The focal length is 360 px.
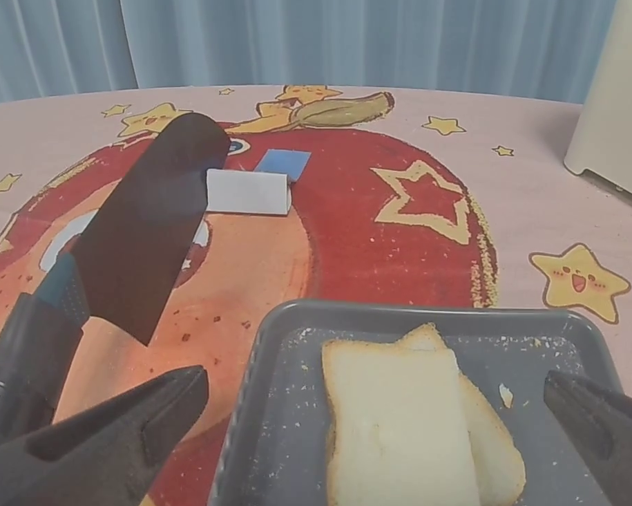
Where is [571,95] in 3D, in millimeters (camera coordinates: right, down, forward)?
(678, -411, 747)

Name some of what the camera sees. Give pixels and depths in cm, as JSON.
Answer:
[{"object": "dark grey plate", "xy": [269, 455], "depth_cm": 12.9}]

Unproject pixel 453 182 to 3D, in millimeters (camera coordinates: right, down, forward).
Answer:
(100, -50, 246)

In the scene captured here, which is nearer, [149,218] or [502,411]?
[502,411]

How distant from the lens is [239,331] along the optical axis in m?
0.175

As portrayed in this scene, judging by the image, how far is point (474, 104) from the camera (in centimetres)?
34.8

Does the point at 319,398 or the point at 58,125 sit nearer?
the point at 319,398

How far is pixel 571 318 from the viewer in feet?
0.468

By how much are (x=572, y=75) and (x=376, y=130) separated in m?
0.802

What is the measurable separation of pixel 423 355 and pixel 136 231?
13.7 cm

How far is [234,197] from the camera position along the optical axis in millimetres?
231

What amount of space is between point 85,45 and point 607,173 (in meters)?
1.265

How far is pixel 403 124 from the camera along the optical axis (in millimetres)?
319

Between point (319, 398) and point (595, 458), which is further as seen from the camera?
point (319, 398)

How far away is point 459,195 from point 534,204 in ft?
0.180

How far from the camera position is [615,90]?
182mm

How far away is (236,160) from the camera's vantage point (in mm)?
288

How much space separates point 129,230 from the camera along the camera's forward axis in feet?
0.518
